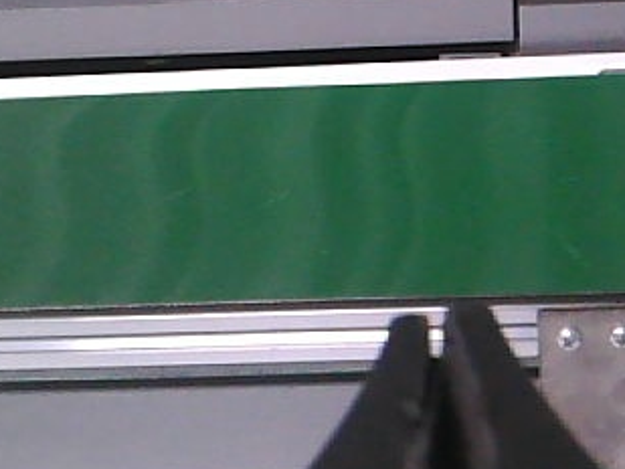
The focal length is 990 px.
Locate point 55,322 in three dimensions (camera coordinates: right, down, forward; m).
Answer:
(-0.077, 0.026, 0.322)

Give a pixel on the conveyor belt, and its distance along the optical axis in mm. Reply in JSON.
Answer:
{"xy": [298, 199], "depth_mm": 358}

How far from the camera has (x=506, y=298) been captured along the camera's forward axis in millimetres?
298

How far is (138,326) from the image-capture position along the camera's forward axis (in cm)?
31.9

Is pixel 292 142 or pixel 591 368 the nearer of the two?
pixel 591 368

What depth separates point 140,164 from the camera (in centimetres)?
39.3

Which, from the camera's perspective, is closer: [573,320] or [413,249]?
[573,320]

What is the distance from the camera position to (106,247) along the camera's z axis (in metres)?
0.348

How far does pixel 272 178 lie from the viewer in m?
0.371

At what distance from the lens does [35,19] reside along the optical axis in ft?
2.084

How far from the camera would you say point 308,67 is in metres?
0.627

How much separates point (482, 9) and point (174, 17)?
0.624 feet

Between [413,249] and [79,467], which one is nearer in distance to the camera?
[413,249]

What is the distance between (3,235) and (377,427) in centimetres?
29.5

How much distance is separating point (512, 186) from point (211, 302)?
0.112 metres

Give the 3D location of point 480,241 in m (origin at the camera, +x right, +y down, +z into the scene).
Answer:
(0.054, 0.003, 0.322)

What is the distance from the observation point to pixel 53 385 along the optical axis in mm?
396
